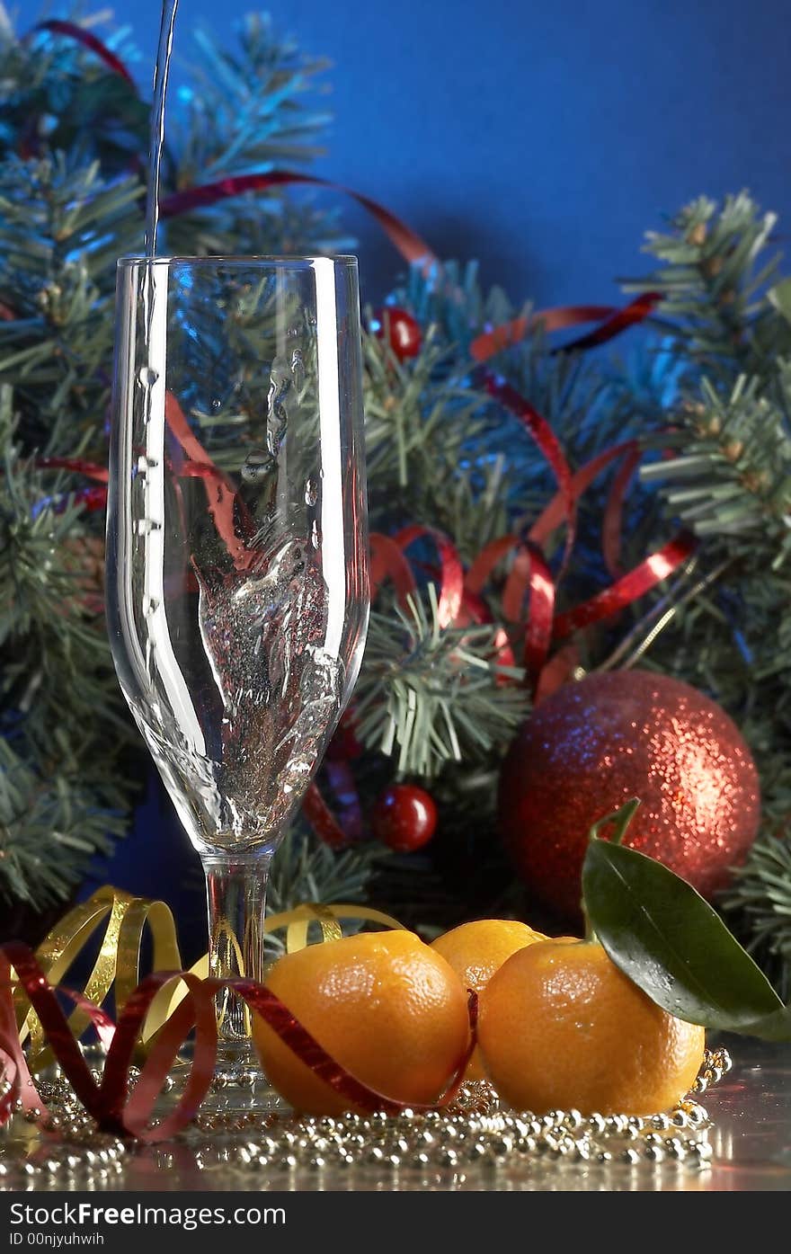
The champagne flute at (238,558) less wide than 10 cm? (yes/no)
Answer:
yes
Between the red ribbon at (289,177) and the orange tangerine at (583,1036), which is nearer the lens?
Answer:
Looks like the orange tangerine.
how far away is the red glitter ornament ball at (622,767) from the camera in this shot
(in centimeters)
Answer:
70.8 cm, roughly.
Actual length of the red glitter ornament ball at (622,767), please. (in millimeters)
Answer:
Looks like 78 mm.
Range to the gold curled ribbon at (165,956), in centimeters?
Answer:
Maybe 60.0 cm.
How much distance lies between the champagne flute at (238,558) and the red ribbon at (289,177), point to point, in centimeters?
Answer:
About 31.8 cm, straight-line.
